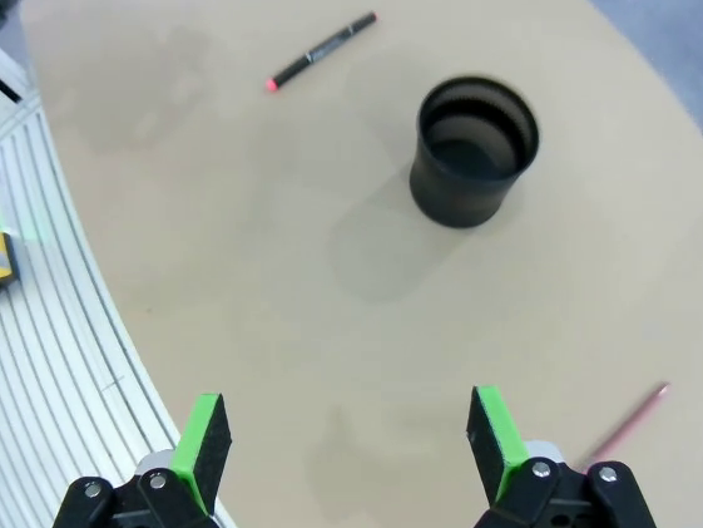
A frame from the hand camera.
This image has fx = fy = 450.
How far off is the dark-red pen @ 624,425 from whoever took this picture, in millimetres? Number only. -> 329
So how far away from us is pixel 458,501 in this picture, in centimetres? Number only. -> 32.8
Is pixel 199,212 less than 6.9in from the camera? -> no
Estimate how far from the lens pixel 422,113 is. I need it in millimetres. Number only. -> 300
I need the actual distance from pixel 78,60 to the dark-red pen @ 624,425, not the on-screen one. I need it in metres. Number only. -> 0.698
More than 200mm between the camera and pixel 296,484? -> yes
